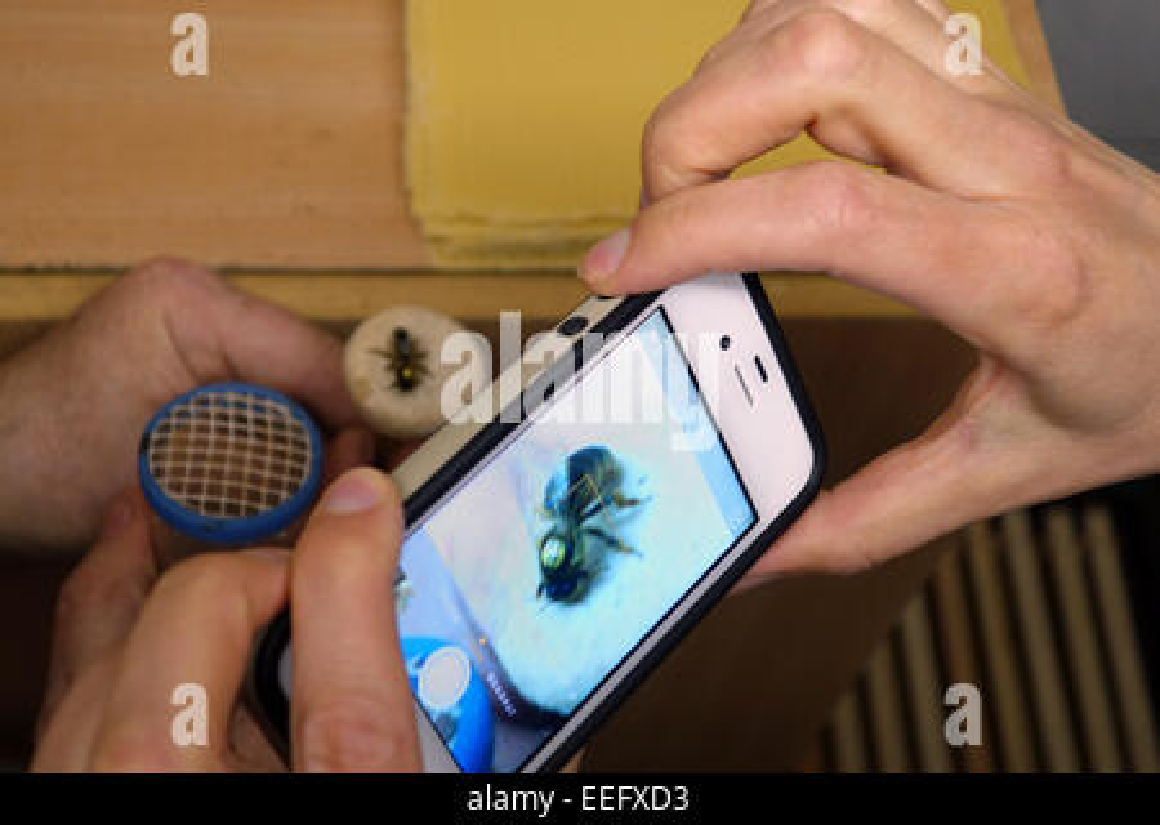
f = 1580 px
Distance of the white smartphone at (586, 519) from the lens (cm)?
30.0 centimetres
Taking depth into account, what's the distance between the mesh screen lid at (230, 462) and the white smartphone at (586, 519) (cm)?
6.7 centimetres
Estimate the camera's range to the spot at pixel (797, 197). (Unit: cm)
26.9 centimetres
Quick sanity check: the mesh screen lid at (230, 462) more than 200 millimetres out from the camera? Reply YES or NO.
YES
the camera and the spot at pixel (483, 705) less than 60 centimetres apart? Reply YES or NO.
YES
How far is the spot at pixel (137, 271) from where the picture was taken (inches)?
12.1 inches
